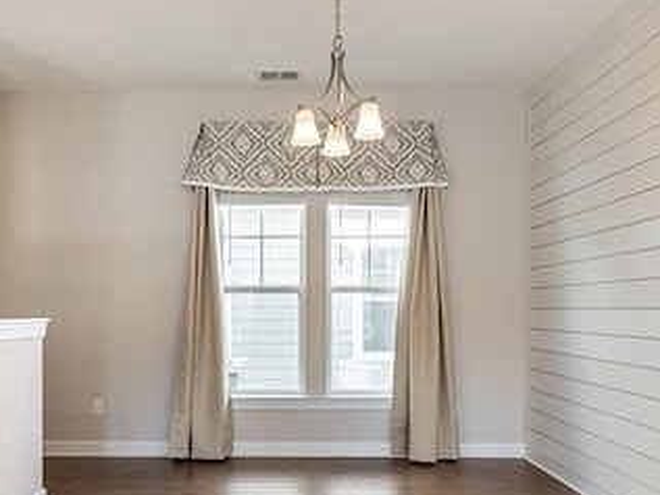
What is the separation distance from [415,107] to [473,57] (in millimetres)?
734

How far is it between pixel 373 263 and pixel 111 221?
197 centimetres

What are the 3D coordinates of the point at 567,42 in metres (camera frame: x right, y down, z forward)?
(1.38, -1.18, 4.05)

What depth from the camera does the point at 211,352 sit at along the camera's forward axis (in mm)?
4600

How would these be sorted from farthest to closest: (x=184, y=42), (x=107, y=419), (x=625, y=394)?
1. (x=107, y=419)
2. (x=184, y=42)
3. (x=625, y=394)

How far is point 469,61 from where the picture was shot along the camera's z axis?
4.35 m

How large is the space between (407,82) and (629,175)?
1.81 metres

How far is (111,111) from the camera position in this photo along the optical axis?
485 cm

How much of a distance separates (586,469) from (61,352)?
3644mm

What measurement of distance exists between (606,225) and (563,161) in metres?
0.77

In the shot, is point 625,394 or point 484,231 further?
point 484,231

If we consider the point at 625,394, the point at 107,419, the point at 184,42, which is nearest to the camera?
the point at 625,394

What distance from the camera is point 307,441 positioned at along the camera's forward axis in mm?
4713

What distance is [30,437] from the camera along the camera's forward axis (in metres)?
3.27

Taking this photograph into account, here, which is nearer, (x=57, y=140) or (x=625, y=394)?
(x=625, y=394)

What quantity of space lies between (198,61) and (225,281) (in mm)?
1550

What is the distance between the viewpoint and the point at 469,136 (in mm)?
4967

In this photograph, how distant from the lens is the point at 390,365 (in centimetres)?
483

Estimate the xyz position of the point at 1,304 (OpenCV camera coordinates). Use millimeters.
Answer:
(-2446, 430, 4687)

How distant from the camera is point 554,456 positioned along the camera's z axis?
13.8 ft

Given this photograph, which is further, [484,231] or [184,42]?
[484,231]

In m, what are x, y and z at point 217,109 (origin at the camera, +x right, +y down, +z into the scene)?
(-0.84, -1.00, 4.89)

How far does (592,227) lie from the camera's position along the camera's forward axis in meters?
3.80
